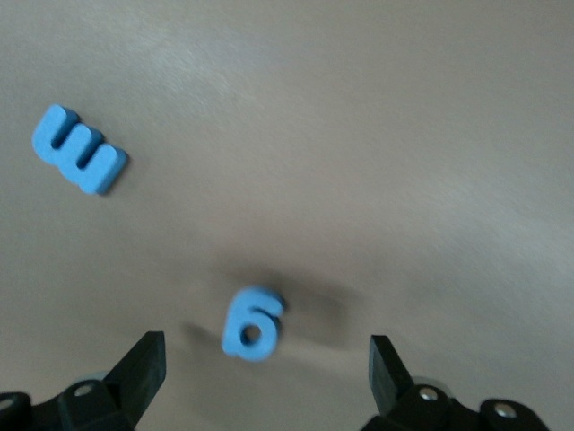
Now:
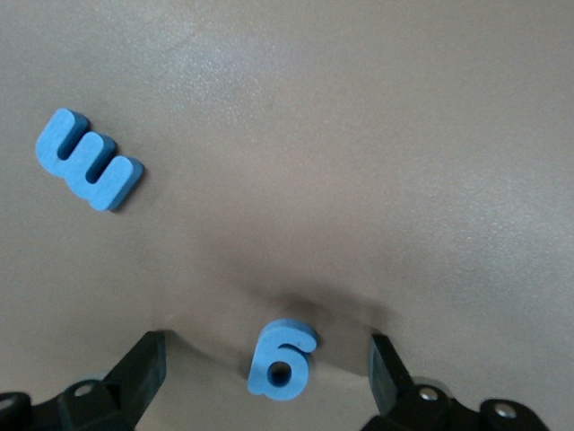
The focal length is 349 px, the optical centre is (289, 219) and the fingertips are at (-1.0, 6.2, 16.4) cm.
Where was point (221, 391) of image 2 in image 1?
[200, 355]
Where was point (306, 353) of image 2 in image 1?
[274, 317]
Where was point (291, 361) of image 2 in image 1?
[260, 324]
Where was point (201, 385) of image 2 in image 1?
[180, 349]
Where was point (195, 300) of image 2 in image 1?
[175, 272]
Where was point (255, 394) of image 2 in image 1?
[230, 355]
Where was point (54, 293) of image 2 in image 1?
[50, 270]
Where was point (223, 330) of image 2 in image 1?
[201, 300]
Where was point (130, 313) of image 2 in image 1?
[118, 286]
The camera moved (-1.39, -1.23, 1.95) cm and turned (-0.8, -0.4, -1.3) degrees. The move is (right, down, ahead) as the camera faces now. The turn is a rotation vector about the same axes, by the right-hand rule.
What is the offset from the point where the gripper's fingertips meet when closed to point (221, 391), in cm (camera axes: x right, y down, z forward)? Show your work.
In image 1: (200, 355)
Lens distortion: small
Without the rotation = (200, 355) rotated by (0.8, 0.4, 1.3) degrees = (200, 347)
Shift in y = 347 - 391 = -44 px
Pixels from centre = 347 - 219 = 128 px
Depth = (focal length · move down - pixels from centre · move ahead) / shift = (349 · (-1.23) - 128 · 1.95) / (-44) = (-429.27 - 249.6) / (-44) = -678.87 / (-44) = 15.4 cm
Right of the camera = (x - centre x) · depth / focal length = (221 - 289) · 15.4 / 349 = -3.0 cm
Down from the camera = (y - centre y) · depth / focal length = (391 - 219) · 15.4 / 349 = 7.6 cm
From the fingertips = (right, down, depth) - fingertips = (-3.0, 7.6, 15.4) - (-1.0, 6.2, 16.4) = (-2.0, 1.4, -1.0) cm
Would closing now pinch that exact spot? maybe
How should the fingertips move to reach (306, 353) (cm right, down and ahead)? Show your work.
In image 1: (274, 317)
Lens distortion: small
Without the rotation = (274, 317) rotated by (0.8, 0.4, 1.3) degrees = (274, 311)
Shift in y = 311 - 353 = -42 px
Pixels from centre = 311 - 219 = 92 px
Depth = (focal length · move down - pixels from centre · move ahead) / shift = (349 · (-1.23) - 92 · 1.95) / (-42) = (-429.27 - 179.4) / (-42) = -608.67 / (-42) = 14.5 cm
Right of the camera = (x - centre x) · depth / focal length = (306 - 289) · 14.5 / 349 = 0.7 cm
Down from the camera = (y - centre y) · depth / focal length = (353 - 219) · 14.5 / 349 = 5.6 cm
From the fingertips = (right, down, depth) - fingertips = (0.7, 5.6, 14.5) - (-1.0, 6.2, 16.4) = (1.7, -0.6, -1.9) cm
Would closing now pinch that exact spot? yes
